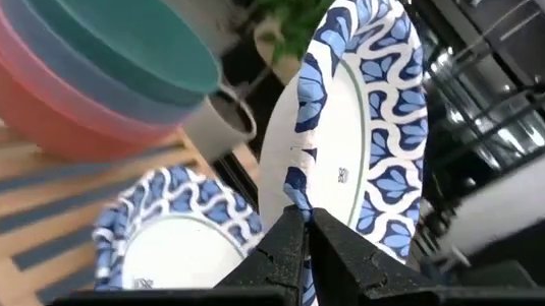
Measured from the camera, pixel (317,288) is 3.5 inches away.
Between pixel (317,288) and pixel (280,223), the distance is 0.8 inches.
Pixel (10,121) appears at a camera distance of 8.7 inches.
The range from the camera to pixel (167,67) is 11.9 inches.
The nearer to the camera, of pixel (44,288) and pixel (145,17), is pixel (44,288).
